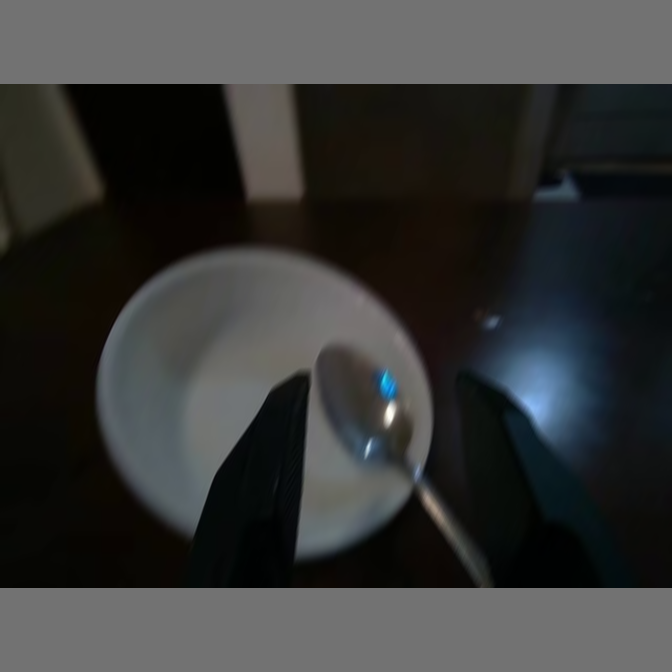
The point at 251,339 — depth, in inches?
About 9.3 in

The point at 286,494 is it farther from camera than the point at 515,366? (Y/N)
N

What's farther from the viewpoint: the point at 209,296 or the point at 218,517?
The point at 209,296

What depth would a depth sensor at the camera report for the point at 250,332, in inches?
About 9.3 in

